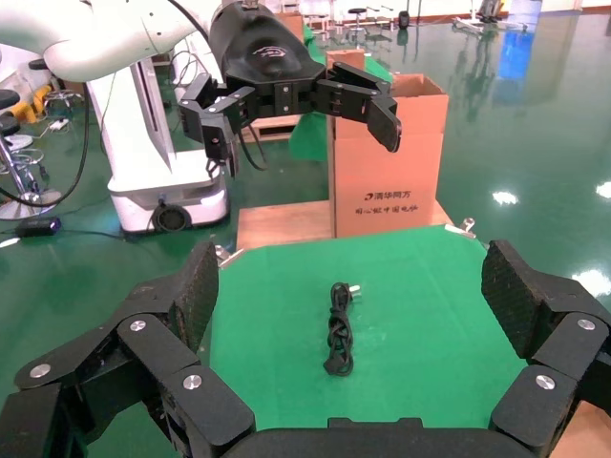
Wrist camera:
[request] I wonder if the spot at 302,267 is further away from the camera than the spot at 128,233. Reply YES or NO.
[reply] NO
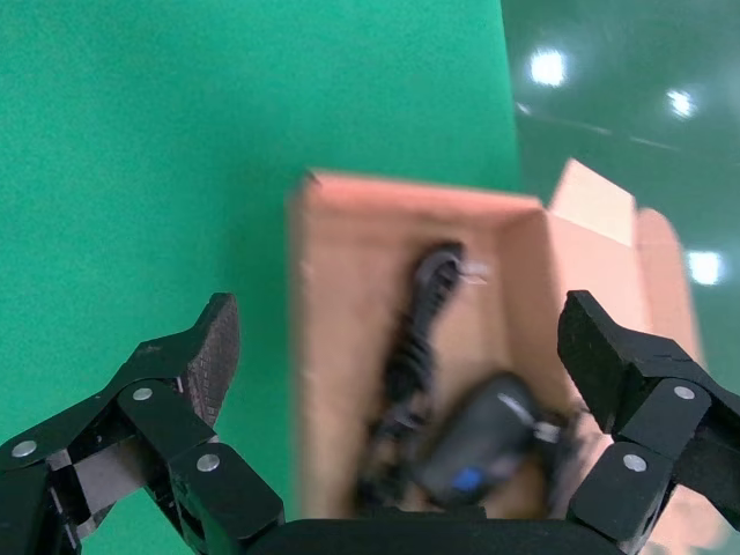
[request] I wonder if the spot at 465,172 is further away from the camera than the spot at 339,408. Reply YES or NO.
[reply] YES
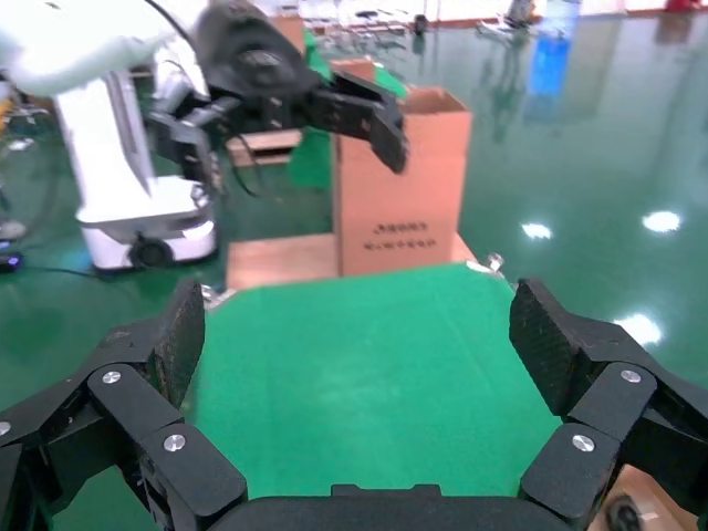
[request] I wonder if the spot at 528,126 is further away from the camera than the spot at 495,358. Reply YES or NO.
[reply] YES
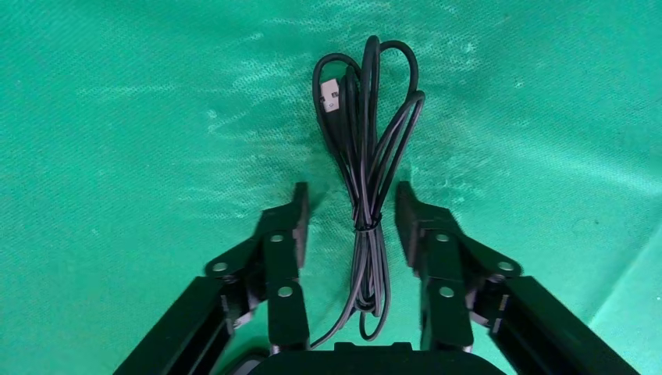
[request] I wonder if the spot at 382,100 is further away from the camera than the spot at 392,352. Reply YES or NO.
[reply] YES
